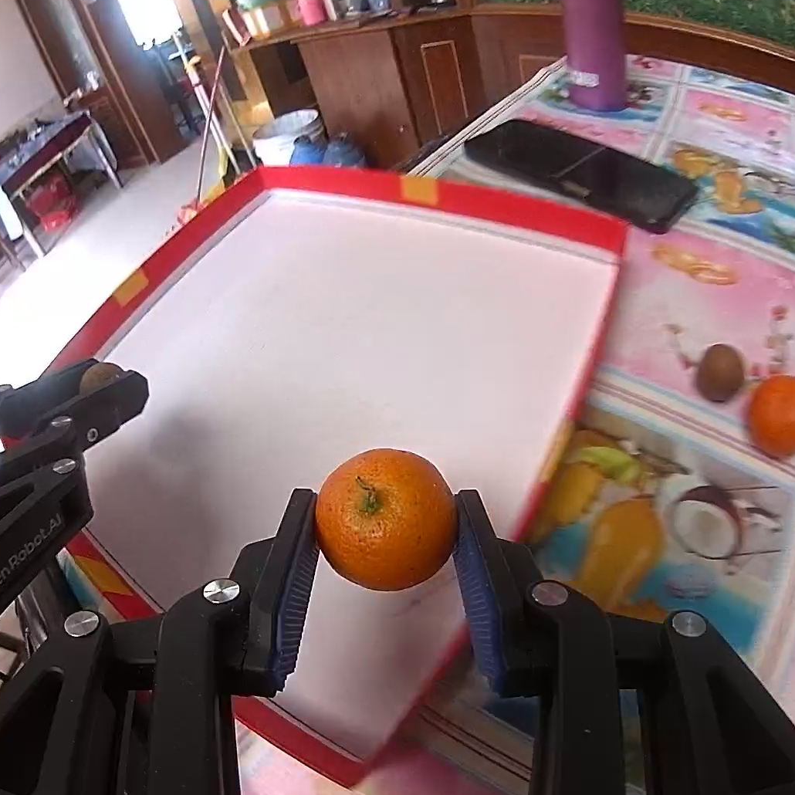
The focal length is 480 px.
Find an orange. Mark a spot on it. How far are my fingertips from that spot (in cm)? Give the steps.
Where the fingertips would meet: at (383, 511), depth ≈ 12.9 cm
Orange: at (386, 519), depth ≈ 10.0 cm
Forward = object depth - fingertip depth = 10.0 - 12.9 = -2.9 cm
Right of the fingertips ≈ 0.0 cm
Down from the fingertips ≈ -0.6 cm
Straight-line distance = sqrt(forward^2 + right^2 + down^2) = sqrt((-2.9)^2 + 0.0^2 + (-0.6)^2) = 3.0 cm
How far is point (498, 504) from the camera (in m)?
0.163
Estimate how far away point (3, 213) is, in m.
2.292
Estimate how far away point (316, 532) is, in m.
0.108
